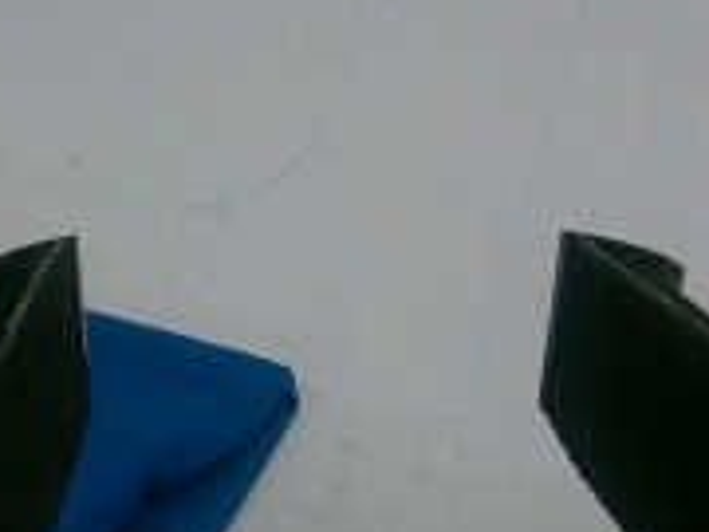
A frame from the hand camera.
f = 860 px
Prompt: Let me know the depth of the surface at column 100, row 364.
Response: Around 8.4 inches.

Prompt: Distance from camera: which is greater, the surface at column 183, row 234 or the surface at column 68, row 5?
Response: The surface at column 68, row 5.

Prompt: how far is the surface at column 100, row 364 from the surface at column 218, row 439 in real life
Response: Around 1.6 inches.

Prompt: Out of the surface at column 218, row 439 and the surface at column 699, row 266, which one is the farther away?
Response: The surface at column 699, row 266.

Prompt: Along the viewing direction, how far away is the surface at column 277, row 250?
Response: Around 9.8 inches.

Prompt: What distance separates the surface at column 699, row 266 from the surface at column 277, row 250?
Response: Around 4.4 inches.

